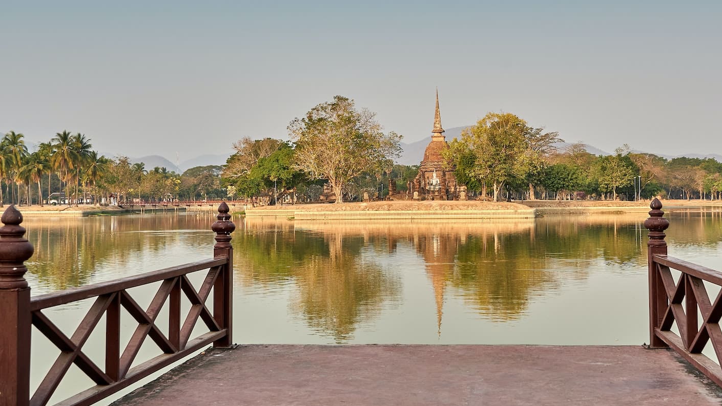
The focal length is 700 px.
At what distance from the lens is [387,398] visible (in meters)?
4.74

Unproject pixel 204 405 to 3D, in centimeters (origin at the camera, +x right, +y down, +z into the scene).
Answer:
(-103, 135, 474)

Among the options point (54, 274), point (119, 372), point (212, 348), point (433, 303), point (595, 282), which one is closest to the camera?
point (119, 372)

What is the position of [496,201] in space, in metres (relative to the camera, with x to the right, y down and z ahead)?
(11.10, -0.08, 56.24)

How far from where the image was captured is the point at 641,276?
50.0ft

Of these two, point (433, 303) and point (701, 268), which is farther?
point (433, 303)

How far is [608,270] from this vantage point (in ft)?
54.1

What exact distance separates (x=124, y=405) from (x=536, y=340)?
571 centimetres

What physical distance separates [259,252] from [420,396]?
19017 mm

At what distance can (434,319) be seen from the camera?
10.8 m

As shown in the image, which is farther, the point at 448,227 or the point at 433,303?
the point at 448,227

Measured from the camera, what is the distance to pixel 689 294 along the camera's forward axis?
17.9 ft

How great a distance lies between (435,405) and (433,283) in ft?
34.2

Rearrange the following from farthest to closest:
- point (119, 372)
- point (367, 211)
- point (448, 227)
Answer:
point (367, 211) → point (448, 227) → point (119, 372)

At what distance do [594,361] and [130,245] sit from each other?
24.3 metres

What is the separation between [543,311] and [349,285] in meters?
4.89

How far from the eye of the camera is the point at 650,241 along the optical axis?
6426mm

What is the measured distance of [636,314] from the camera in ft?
35.5

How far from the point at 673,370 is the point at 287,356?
319cm

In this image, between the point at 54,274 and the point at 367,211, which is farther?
the point at 367,211

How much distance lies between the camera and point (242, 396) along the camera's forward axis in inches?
195

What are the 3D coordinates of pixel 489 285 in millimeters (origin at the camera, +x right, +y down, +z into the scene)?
(2665, 1709, 14288)

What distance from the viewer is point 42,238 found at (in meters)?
33.0
